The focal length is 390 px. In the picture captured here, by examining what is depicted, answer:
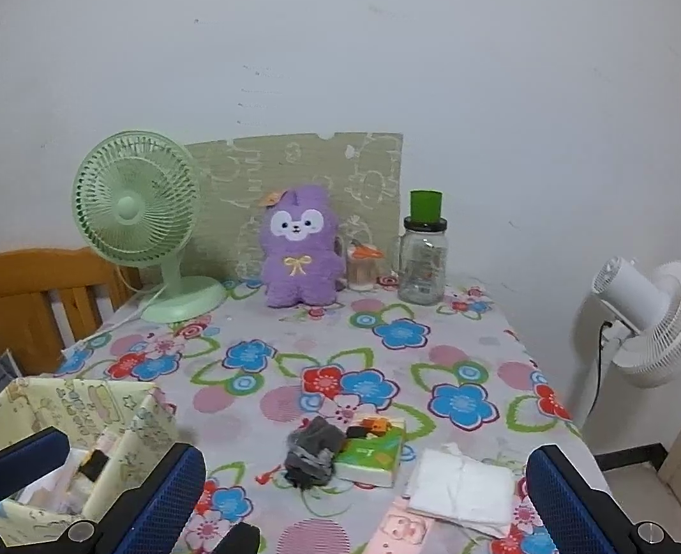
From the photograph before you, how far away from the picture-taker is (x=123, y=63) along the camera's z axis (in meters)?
0.627

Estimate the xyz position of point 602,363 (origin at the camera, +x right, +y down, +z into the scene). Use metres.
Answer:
(0.548, 0.164, 0.678)

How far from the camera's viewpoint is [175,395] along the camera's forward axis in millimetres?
437

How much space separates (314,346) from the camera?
1.752ft

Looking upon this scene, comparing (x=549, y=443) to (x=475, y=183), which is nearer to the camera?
(x=549, y=443)

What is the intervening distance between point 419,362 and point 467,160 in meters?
0.418

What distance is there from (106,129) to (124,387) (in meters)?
0.630

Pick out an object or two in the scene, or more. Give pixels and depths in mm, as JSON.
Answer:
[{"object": "yellow fabric box", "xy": [73, 409], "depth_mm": 304}, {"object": "white floor fan", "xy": [654, 319], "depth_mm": 585}, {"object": "green tissue pack", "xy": [374, 451], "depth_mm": 315}, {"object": "pink packet", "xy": [397, 546], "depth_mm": 239}, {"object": "purple plush", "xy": [300, 246], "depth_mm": 648}, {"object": "grey rolled cloth", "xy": [314, 451], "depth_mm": 300}]

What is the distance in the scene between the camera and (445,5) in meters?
0.590

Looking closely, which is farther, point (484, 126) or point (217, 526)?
point (484, 126)

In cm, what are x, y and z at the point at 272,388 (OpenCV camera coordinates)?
(-8.1, 13.0, 44.9)

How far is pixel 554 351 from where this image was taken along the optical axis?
0.836 metres

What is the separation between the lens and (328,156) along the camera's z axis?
2.327 feet

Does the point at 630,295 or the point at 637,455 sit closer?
the point at 630,295

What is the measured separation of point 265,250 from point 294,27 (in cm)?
42.2

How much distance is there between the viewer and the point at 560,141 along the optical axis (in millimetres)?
671

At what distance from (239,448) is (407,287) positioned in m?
0.402

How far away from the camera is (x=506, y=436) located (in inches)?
13.84
